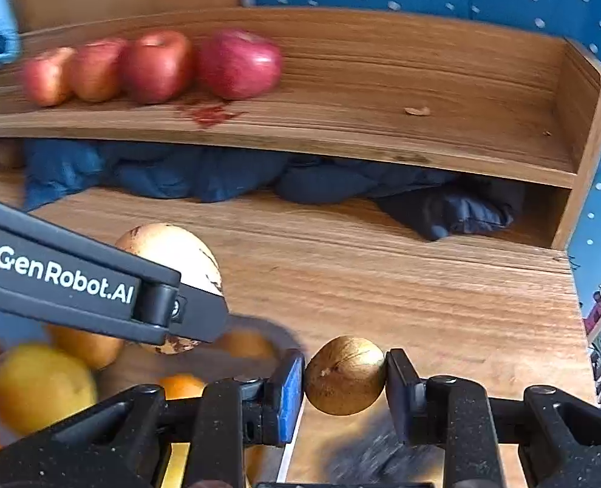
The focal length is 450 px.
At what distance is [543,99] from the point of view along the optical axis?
13.02 inches

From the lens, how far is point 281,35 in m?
0.365

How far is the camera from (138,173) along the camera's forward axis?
14.87 inches

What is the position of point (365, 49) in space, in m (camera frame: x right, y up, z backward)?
(0.051, 0.163, -0.354)

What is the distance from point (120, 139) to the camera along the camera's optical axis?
1.164ft

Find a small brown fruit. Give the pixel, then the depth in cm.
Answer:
(344, 375), 13.0 cm

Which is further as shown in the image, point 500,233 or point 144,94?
point 144,94

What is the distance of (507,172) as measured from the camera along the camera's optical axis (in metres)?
0.279

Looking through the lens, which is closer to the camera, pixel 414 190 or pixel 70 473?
pixel 70 473

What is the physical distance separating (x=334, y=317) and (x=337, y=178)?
119mm

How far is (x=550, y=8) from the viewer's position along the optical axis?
0.955 feet

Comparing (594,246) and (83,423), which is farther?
(594,246)

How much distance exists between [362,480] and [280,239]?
0.185 meters

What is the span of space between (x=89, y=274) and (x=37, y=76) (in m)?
0.394

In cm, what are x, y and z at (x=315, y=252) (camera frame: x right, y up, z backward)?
(1.1, -0.6, -31.9)

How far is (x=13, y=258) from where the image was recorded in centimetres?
7.2

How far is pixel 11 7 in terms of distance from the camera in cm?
42.7

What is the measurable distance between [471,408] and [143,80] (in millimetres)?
357
